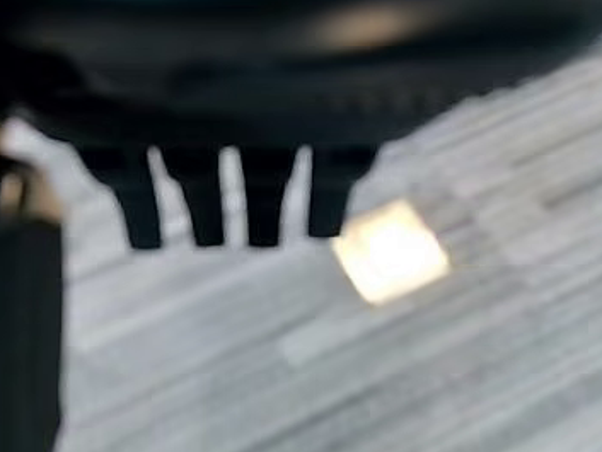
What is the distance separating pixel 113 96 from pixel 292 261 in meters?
0.617

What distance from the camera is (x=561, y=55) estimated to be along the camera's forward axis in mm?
65

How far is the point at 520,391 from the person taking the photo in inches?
24.42

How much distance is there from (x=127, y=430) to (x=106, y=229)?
10.68 inches

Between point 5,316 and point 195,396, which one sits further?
point 195,396

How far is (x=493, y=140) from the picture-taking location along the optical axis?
29.89 inches

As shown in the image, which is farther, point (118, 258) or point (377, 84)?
point (118, 258)

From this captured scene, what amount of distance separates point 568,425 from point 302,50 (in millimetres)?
679

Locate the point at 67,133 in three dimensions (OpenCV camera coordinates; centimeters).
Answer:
(-3.5, -1.4, 7.6)

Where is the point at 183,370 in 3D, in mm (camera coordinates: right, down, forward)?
(-145, 179, 615)

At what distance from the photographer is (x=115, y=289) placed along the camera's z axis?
0.660 m

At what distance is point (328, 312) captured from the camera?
0.651 metres

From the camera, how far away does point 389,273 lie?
0.674 metres

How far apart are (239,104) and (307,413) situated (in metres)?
0.578

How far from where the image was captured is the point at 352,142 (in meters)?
0.084

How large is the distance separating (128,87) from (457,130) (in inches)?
29.63

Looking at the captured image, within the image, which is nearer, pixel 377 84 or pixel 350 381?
pixel 377 84

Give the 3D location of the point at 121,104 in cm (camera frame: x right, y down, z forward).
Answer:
(-2.4, -1.6, 6.9)

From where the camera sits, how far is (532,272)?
2.230 ft

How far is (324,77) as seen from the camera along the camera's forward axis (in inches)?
2.53

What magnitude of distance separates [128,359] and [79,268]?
0.482 ft
